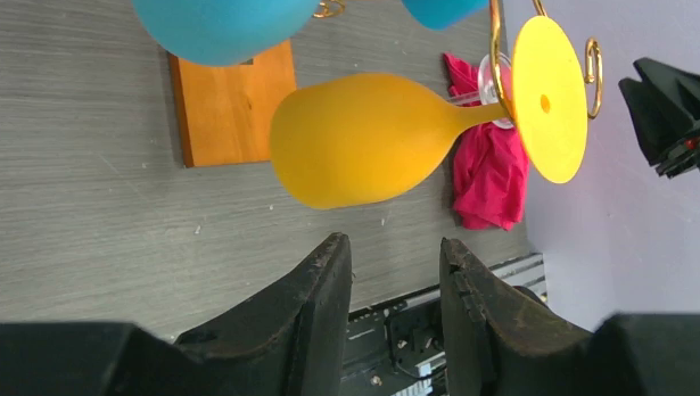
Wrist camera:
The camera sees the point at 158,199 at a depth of 0.44 metres.
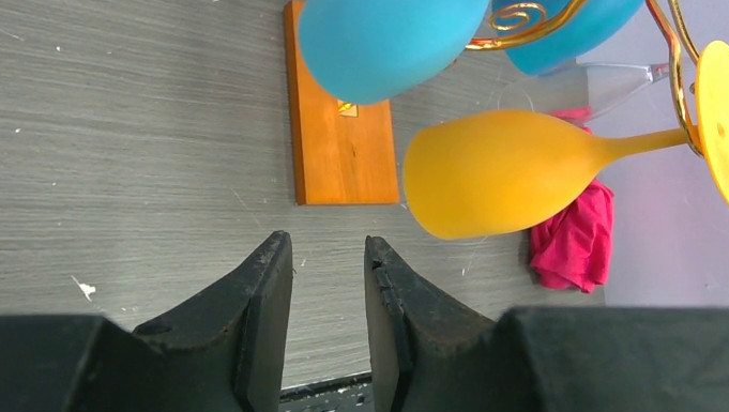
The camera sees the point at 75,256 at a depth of 0.33 metres.
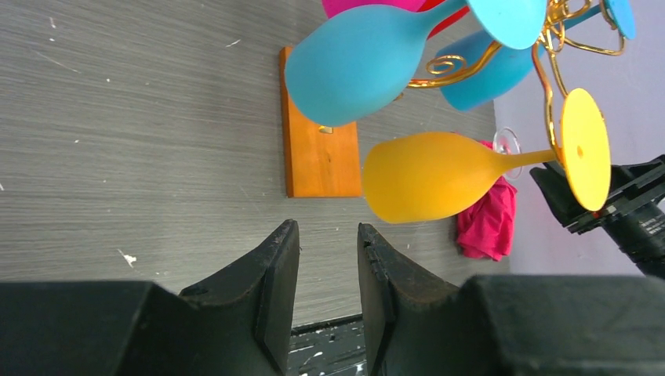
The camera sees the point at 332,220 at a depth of 0.50 metres.
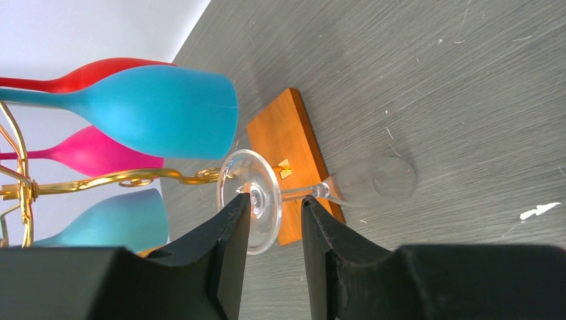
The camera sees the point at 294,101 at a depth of 0.42 metres.
